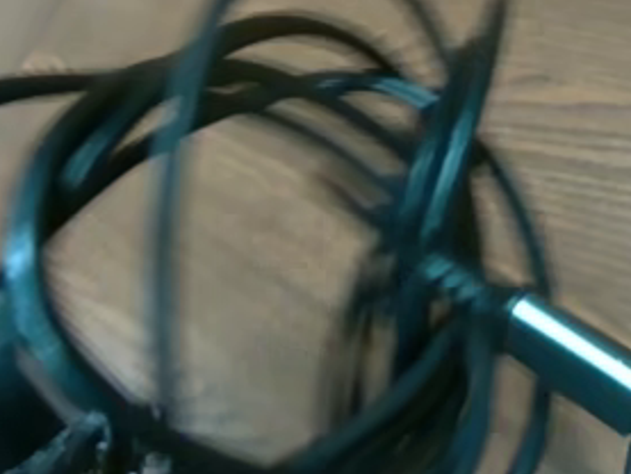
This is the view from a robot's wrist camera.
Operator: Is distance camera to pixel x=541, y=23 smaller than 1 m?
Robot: Yes.
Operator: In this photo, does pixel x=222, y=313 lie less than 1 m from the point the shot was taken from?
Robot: Yes.
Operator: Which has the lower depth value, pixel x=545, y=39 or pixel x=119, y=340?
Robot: Pixel x=545, y=39.
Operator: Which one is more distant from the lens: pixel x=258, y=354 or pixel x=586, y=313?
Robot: Pixel x=258, y=354.
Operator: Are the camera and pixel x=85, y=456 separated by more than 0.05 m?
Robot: Yes.
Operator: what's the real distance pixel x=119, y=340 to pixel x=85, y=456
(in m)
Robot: Approximately 0.534 m.
